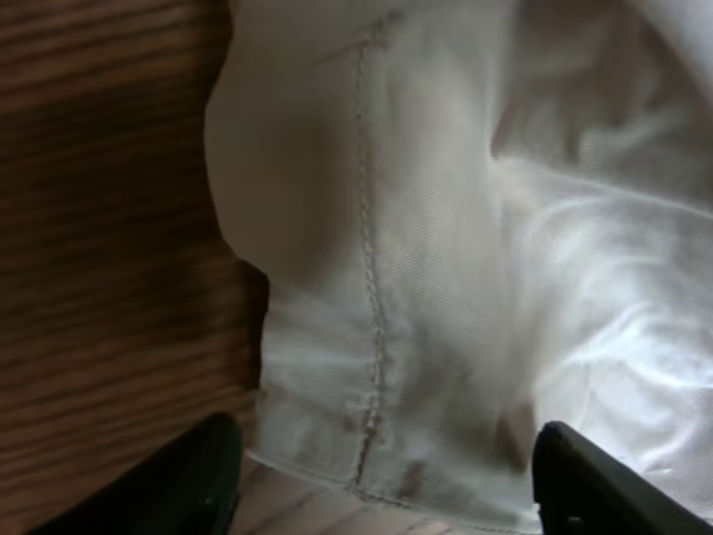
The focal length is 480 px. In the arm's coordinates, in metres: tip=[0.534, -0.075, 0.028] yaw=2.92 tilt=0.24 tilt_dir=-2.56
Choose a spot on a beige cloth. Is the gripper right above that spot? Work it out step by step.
Beige cloth: pixel (535, 183)
Spot straight below the gripper: (375, 395)
Error right in the image ≈ 0.039 m
Error up in the image ≈ 0.048 m
Image right, in the arm's axes = (cos(yaw), sin(yaw)) = (cos(2.92), sin(2.92)) = (-0.976, 0.220)
Image up, in the arm's axes = (-sin(yaw), cos(yaw)) = (-0.220, -0.976)
Move = error right × image right + error up × image up = 0.039 × (-0.976, 0.220) + 0.048 × (-0.220, -0.976) = (-0.049, -0.038) m
New position = tip + move = (0.534, -0.075) + (-0.049, -0.038) = (0.485, -0.113) m
Distance to move = √((-0.049)² + (-0.038)²) = 0.062 m
Lined up (within 0.02 m)? 0.062 ≥ 0.02, so no
